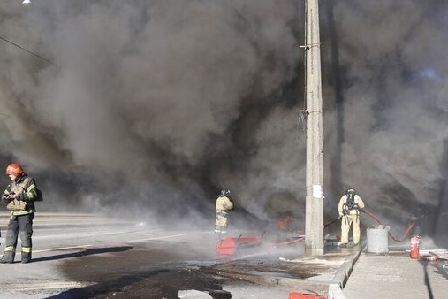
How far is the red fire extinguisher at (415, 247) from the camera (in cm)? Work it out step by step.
Edge pixels: (414, 235), (414, 259)
Actual span ≈ 39.4 cm
Apparent span = 259 - 235 = 24 px
Focal length ≈ 450 px
Distance from the camera = focal length × actual span / apparent span = 450 × 39.4 / 24 = 738.8 cm
